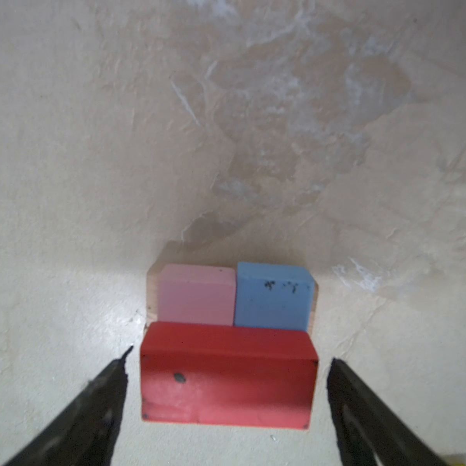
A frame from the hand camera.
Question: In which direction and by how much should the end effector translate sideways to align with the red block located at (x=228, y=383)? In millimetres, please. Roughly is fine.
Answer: Right 1 mm

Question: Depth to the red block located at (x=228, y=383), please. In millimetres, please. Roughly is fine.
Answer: About 89 mm

